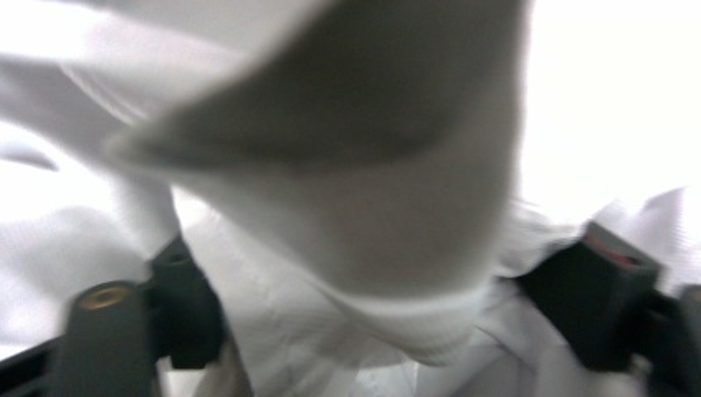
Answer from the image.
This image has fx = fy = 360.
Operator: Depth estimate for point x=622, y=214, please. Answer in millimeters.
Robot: 94mm.
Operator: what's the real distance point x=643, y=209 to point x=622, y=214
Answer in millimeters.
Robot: 6mm.
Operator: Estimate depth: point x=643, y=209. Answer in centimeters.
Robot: 9.4cm.
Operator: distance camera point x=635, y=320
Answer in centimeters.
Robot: 7.2cm.
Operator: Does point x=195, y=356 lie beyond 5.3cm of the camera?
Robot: Yep.
